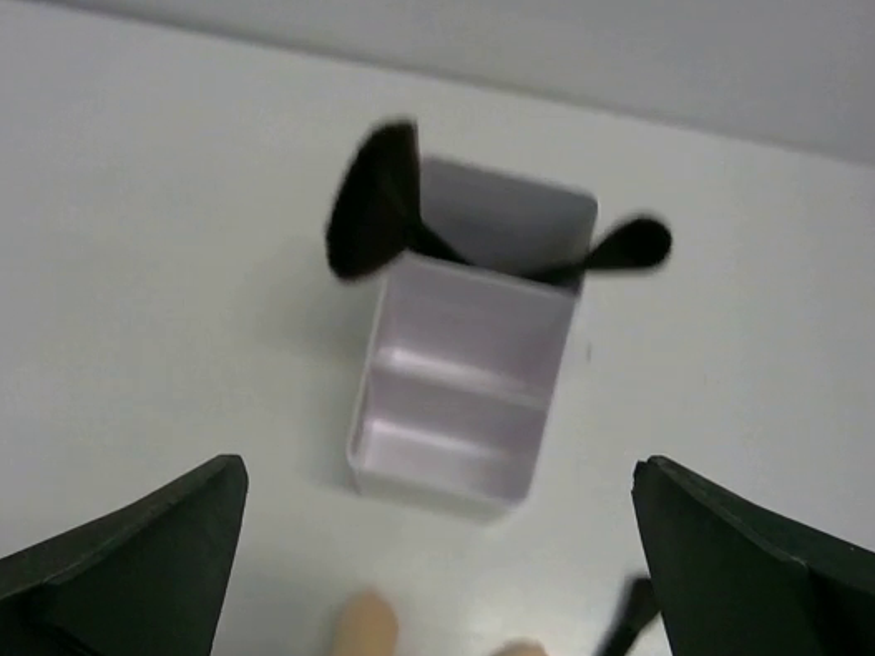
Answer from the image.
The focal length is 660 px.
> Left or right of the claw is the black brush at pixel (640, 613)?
Right
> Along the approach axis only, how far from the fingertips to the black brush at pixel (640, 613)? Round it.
6 centimeters
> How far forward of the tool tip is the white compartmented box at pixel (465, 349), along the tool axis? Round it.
19 centimeters
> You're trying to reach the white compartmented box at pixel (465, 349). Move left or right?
Right
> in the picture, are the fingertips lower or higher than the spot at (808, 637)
Higher
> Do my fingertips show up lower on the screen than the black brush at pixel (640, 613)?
No
